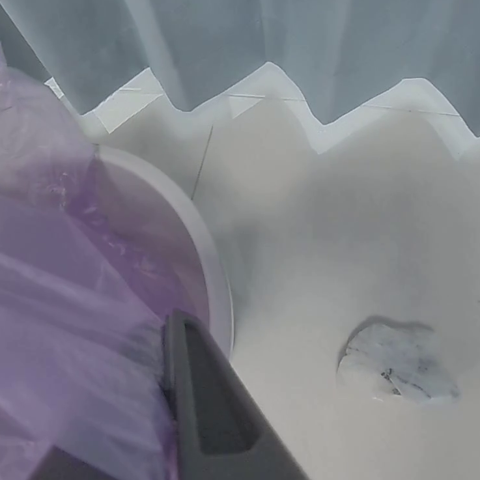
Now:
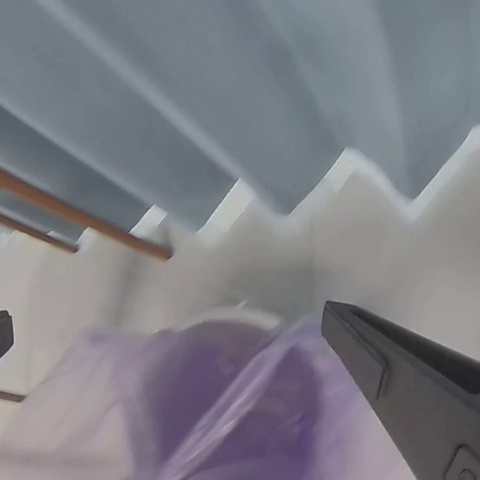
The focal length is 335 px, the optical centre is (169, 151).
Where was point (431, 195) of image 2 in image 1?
[346, 132]
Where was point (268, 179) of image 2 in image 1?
[178, 52]
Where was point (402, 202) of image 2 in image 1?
[314, 129]
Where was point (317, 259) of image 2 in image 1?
[207, 169]
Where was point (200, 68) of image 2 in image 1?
out of view
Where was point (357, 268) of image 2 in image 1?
[248, 187]
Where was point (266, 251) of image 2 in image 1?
[153, 151]
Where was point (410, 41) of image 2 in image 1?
out of view
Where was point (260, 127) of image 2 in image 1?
out of view
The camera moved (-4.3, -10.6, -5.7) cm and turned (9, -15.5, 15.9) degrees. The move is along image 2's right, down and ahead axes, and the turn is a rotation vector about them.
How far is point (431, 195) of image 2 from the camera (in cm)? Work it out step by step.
Match in image 1: (346, 132)
Lens distortion: too large to triangulate
Depth by eye: about 40.9 cm
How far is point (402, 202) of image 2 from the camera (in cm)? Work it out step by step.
Match in image 1: (314, 129)
Lens distortion: too large to triangulate
Depth by eye: about 43.6 cm
